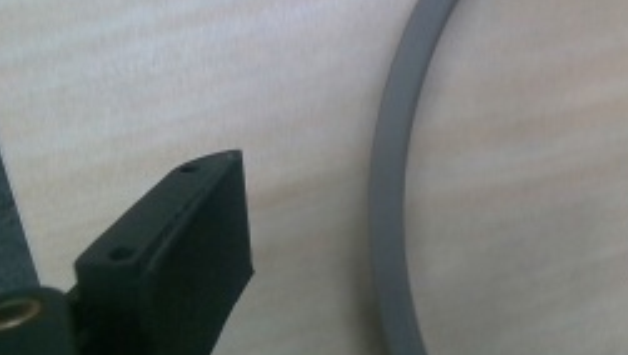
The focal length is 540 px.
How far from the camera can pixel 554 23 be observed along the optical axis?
13.1 cm

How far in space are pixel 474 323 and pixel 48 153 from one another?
0.108 m

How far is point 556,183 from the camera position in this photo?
13.3 cm

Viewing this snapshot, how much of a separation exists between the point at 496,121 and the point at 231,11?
70mm

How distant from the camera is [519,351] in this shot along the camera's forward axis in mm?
135

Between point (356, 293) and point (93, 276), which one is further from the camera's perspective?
point (356, 293)

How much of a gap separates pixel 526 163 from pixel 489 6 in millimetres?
41

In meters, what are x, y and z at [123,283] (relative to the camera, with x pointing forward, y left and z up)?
(0.067, 0.022, -0.012)

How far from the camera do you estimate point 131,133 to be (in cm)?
13.0

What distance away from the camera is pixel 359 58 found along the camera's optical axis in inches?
5.14

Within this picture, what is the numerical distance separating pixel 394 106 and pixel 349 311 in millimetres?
51

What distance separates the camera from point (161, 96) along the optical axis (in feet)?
0.427

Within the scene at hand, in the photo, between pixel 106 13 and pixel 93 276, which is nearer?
pixel 93 276

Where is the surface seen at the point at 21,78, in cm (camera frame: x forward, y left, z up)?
(12.9, 6.5, 2.2)

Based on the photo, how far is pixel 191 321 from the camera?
0.079 meters

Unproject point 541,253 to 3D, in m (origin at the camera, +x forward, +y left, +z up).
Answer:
(0.134, -0.059, -0.020)

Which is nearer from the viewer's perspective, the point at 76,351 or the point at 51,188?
the point at 76,351

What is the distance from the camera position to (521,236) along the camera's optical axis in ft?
0.439

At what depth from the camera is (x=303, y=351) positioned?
13.4 centimetres

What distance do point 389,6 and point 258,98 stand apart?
39 millimetres
